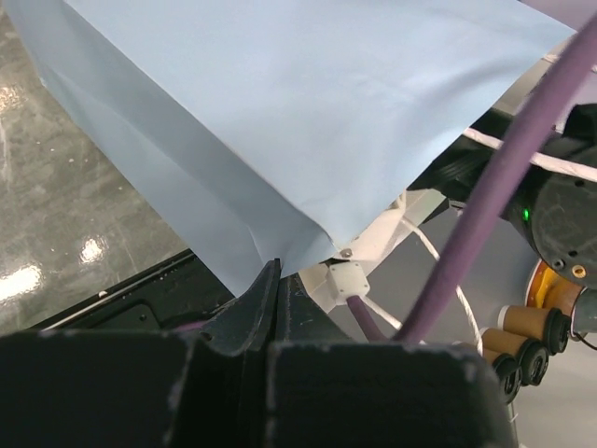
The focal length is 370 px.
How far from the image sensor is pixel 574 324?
2.338ft

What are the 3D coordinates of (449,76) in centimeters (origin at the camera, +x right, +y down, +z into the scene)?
(6.6, -6.5, 15.7)

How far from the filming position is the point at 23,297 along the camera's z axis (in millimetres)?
308

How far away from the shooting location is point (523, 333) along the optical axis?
2.241ft

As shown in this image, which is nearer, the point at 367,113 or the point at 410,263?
the point at 367,113

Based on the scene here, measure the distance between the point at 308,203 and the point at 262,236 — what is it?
3.4 centimetres

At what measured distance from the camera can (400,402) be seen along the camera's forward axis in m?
0.030

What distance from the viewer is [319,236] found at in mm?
136

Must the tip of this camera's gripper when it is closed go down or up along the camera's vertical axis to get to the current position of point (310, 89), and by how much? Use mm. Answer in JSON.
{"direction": "up", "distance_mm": 75}

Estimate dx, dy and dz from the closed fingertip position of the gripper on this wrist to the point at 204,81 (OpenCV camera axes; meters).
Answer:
(-0.034, -0.080, 0.007)

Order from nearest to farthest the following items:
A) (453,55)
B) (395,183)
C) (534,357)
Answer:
(395,183) → (453,55) → (534,357)

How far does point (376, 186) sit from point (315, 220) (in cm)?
2.8

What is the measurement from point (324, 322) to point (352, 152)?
0.258 feet

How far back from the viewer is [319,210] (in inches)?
5.35

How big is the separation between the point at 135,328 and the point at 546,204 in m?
0.349

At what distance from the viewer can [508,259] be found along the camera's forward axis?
716mm

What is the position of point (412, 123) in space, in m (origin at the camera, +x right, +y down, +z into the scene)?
(0.047, -0.042, 0.149)

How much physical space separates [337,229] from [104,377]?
109mm

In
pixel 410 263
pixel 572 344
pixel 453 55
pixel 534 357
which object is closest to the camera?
pixel 453 55

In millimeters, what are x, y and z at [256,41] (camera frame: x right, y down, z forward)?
(-18, -83, 162)

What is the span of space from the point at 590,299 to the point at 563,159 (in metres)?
0.759

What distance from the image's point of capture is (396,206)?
168 millimetres

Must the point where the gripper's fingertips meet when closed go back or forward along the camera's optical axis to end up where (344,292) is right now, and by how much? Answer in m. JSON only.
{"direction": "forward", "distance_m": 0.043}

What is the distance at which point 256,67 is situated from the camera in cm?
15.7

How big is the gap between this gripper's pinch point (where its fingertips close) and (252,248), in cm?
2.7

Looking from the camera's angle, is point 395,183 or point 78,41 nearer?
point 395,183

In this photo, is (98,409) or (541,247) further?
(541,247)
